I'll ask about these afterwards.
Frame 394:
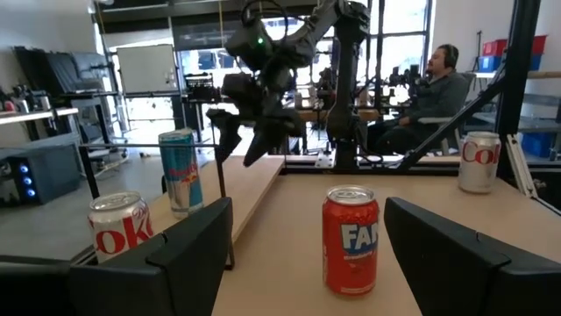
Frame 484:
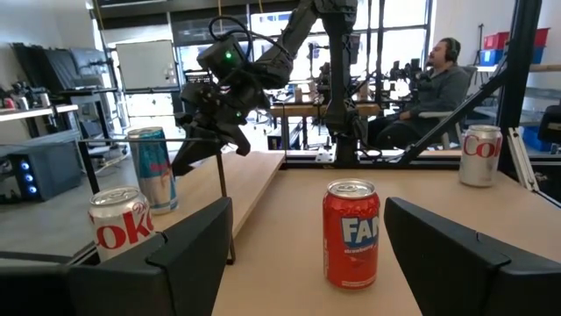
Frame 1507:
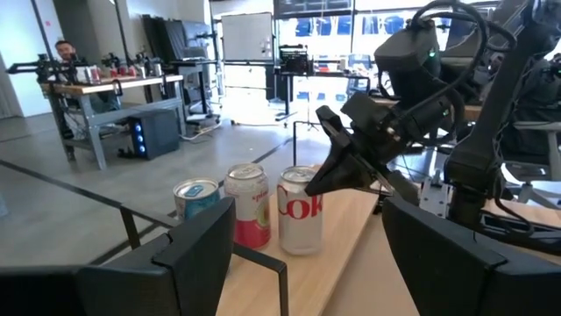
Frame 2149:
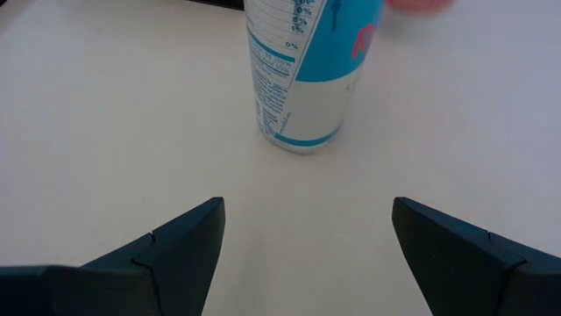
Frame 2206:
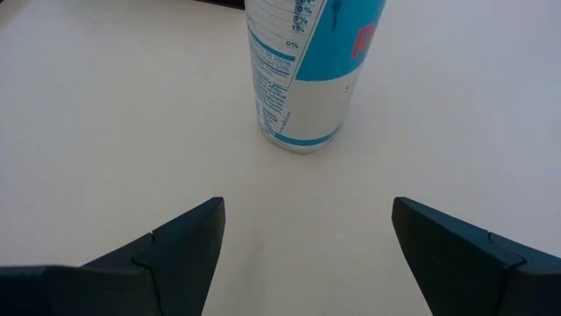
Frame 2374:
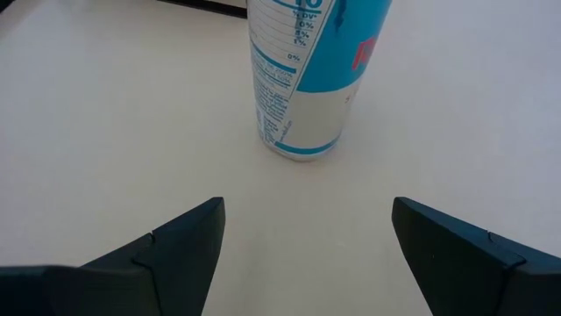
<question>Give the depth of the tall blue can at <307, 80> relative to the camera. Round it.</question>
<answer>0.1 metres</answer>
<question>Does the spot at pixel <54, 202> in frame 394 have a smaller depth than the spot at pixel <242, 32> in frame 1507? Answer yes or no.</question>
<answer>yes</answer>
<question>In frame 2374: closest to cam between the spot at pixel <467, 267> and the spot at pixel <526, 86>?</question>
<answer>the spot at pixel <467, 267></answer>
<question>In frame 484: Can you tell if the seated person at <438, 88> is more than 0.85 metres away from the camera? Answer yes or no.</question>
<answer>yes</answer>
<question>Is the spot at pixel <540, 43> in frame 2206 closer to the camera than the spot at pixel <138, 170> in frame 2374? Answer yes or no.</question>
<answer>no</answer>
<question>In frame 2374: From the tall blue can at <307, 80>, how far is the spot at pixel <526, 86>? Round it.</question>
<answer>0.2 metres</answer>
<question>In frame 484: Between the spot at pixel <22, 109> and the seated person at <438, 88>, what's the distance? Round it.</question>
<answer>4.1 metres</answer>
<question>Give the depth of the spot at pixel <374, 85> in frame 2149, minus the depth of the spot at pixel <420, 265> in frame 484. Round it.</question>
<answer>0.1 metres</answer>
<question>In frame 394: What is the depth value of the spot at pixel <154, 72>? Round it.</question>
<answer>4.2 metres</answer>
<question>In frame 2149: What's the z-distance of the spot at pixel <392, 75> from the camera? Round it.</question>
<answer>0.2 metres</answer>
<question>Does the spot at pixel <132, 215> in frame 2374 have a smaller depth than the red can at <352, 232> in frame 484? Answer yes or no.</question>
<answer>yes</answer>
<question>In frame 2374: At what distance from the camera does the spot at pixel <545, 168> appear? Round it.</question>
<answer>0.2 metres</answer>
